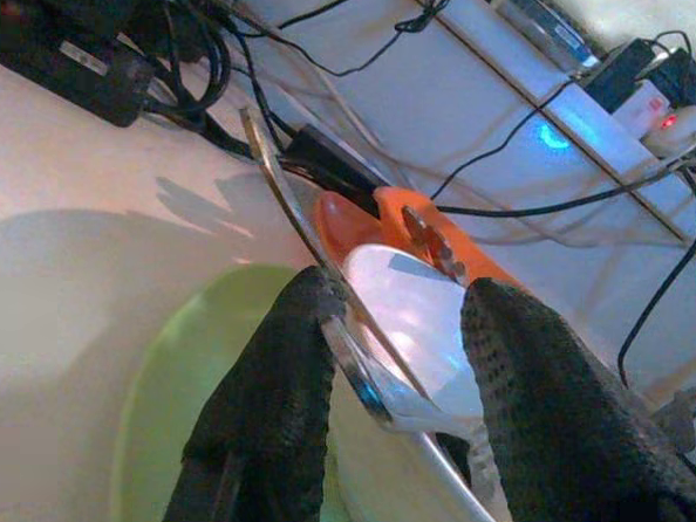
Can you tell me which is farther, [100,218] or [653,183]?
[653,183]

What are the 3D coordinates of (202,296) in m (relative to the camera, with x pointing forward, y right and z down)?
(0.202, -0.062, 0.016)

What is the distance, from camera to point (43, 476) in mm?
126

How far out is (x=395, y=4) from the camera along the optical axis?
482 millimetres

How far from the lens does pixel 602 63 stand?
1.752 feet

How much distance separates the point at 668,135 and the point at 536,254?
7.44 inches

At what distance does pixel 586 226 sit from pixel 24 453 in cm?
54.0

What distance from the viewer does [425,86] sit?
50.2cm

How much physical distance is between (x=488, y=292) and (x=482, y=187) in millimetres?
454

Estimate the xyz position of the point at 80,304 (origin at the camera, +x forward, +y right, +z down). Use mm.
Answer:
(177, -99, 16)

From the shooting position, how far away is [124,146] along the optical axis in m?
0.287

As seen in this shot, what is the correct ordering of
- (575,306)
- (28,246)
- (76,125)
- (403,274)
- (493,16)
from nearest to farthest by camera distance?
1. (28,246)
2. (403,274)
3. (76,125)
4. (493,16)
5. (575,306)

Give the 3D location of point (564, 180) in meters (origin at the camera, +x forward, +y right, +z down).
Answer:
(0.512, 0.238, -0.087)

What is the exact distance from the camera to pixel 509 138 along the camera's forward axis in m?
0.503

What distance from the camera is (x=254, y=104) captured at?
501 millimetres

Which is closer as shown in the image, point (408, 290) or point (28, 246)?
point (28, 246)

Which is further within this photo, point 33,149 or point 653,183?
point 653,183

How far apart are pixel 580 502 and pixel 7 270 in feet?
0.614

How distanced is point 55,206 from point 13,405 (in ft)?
0.339

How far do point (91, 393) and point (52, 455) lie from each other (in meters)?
0.023

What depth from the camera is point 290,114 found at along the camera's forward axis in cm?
52.0

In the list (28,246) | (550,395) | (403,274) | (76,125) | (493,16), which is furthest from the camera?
(493,16)

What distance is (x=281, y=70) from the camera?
517 millimetres
